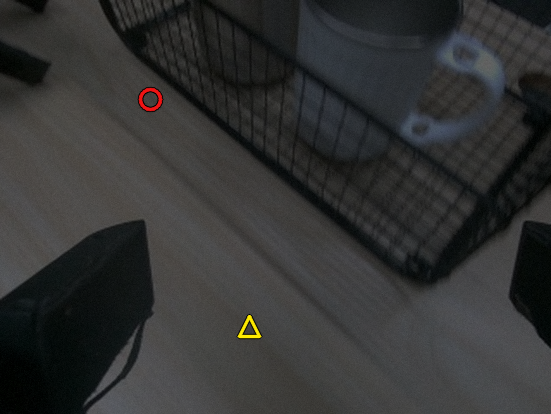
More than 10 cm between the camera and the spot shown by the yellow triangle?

Yes.

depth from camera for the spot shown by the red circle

30.4 cm.

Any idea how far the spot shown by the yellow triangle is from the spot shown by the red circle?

19.6 cm.

